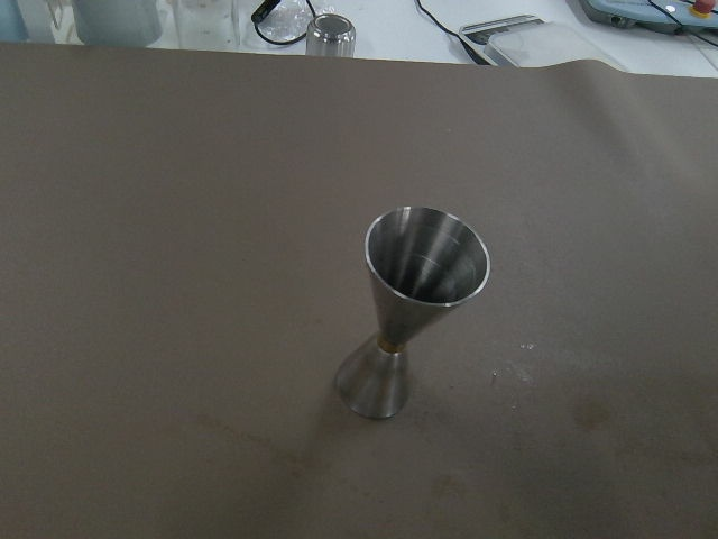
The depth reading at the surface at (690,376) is 32.1 centimetres.
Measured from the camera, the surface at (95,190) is 34.5 centimetres away.
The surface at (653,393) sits 31.0 centimetres from the camera.
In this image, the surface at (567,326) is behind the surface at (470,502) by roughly 7.1 centimetres.
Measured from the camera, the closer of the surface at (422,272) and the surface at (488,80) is the surface at (422,272).
